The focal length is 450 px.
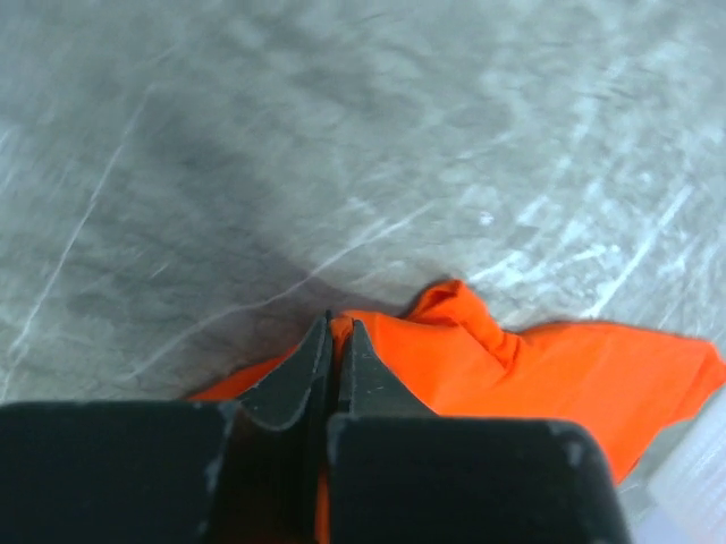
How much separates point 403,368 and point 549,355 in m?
0.127

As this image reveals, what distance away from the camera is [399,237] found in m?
0.183

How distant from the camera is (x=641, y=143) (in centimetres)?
23.2

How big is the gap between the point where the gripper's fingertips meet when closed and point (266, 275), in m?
0.035

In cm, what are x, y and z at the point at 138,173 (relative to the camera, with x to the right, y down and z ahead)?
(-6.3, -2.9, 12.5)

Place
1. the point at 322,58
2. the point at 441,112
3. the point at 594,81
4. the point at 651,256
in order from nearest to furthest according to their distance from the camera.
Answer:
the point at 322,58
the point at 441,112
the point at 594,81
the point at 651,256

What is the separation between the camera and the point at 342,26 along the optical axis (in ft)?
0.435

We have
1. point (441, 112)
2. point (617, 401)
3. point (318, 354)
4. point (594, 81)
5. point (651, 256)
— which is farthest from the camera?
point (617, 401)

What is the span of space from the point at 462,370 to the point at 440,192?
86 mm

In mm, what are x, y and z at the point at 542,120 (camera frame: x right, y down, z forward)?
(78, -66, 190)

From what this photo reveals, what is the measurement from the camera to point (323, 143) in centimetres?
14.7

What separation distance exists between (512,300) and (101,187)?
199 mm

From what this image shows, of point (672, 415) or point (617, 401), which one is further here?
point (672, 415)

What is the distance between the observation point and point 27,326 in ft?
0.426

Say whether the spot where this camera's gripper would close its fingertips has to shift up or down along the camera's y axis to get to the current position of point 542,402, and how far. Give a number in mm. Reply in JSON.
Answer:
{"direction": "down", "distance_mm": 67}

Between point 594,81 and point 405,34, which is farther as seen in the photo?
point 594,81

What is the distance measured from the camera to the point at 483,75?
16.5 centimetres

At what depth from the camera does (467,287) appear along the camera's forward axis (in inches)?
8.59

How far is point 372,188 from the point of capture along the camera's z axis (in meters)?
0.165

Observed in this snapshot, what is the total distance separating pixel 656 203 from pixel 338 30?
0.765 ft

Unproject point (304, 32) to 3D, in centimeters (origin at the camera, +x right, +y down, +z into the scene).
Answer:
(-1.7, -7.1, 12.8)

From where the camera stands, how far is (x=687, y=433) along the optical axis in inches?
22.28

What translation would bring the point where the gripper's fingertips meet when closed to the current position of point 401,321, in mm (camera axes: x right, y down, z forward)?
(23, 2, 39)

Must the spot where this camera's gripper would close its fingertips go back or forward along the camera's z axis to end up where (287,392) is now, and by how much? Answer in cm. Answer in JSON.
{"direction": "back", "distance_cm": 6.5}

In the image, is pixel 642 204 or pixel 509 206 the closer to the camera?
pixel 509 206

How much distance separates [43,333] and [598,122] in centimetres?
23.9

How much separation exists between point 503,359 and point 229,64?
19.6 cm
